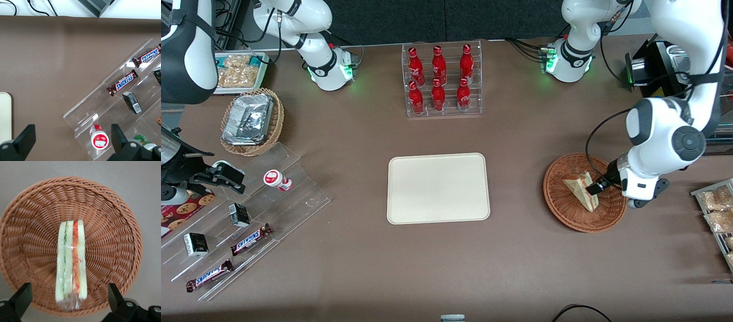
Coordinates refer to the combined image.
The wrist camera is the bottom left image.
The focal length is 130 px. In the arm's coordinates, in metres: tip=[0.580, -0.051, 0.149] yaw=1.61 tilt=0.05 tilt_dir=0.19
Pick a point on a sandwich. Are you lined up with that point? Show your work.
Sandwich: at (71, 261)
Going straight down, the gripper lands at: (73, 266)
Gap right in the picture ≈ -0.002 m
Gap up in the picture ≈ 0.007 m
Picture right, in the arm's axes = (cos(yaw), sin(yaw)) = (cos(1.61), sin(1.61)) = (-0.039, 0.999)
Picture up, in the arm's axes = (-sin(yaw), cos(yaw)) = (-0.999, -0.039)
Move = gap right · picture right + gap up · picture up = -0.002 · (-0.039, 0.999) + 0.007 · (-0.999, -0.039) = (-0.007, -0.002) m
Target = tip + move = (0.580, -0.051) + (-0.007, -0.002) = (0.573, -0.053) m
Distance to move = √((-0.007)² + (-0.002)²) = 0.007 m
Lined up (within 0.02 m)? 0.007 < 0.02, so yes
